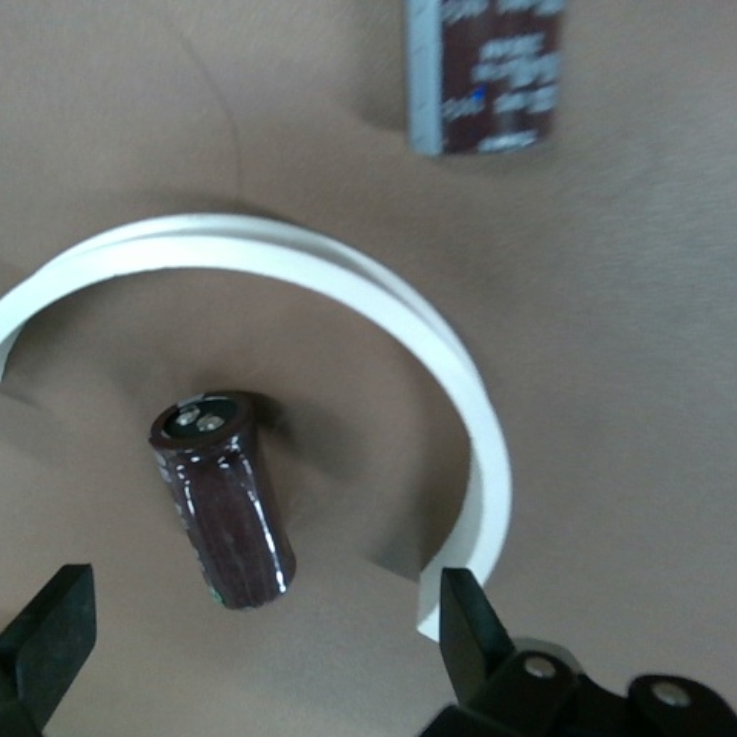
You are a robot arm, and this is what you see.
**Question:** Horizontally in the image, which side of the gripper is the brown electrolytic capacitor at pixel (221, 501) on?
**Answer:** Left

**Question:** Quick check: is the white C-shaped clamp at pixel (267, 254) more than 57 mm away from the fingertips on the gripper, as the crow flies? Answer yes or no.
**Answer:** Yes

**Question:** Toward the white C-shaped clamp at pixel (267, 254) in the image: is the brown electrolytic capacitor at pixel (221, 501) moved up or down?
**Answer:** Up

